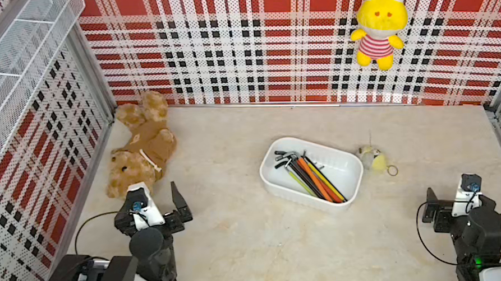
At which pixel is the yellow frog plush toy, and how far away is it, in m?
(381, 14), 0.930 m
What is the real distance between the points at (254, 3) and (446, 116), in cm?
65.5
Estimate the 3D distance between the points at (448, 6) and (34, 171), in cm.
106.1
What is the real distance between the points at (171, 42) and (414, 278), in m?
0.854
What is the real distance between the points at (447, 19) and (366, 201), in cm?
51.9
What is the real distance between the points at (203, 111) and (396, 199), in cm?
63.7
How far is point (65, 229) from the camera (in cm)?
104.0
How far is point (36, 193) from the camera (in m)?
0.931
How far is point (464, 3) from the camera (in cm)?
102.8
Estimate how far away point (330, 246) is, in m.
0.964
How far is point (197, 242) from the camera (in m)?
0.968
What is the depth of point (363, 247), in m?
0.957
